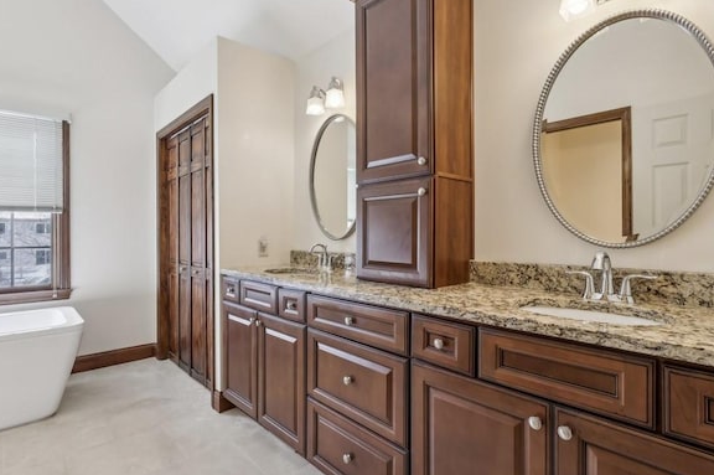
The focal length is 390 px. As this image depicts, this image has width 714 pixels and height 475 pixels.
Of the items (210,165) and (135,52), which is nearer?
(210,165)

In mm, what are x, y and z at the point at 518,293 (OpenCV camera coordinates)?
(660, 227, 1599)

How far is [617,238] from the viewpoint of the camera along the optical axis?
147 cm

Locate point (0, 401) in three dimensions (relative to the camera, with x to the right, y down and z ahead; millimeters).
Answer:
(-2188, 1004, 2433)

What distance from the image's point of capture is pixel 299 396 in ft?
6.55

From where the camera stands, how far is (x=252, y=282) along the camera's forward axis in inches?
91.8

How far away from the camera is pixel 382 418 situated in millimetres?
1562

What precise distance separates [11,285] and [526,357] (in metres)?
3.94

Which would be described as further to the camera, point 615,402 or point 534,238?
point 534,238

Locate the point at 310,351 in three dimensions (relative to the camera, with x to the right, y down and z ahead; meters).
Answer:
(-0.23, 0.55, 1.91)

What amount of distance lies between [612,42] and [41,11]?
4.16 m

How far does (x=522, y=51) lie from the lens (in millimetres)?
1744

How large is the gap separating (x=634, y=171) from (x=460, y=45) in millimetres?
945

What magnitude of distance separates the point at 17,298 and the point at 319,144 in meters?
2.75

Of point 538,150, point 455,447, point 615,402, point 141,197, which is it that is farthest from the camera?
point 141,197

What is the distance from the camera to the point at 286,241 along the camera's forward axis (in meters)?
3.05

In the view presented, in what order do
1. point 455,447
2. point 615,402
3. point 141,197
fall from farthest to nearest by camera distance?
point 141,197
point 455,447
point 615,402

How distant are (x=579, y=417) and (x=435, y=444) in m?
0.52

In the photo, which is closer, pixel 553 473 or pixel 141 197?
pixel 553 473

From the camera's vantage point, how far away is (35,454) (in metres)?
2.19

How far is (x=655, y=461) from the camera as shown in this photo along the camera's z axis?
902 millimetres

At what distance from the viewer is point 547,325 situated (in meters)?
1.05

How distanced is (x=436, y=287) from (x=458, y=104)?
856mm
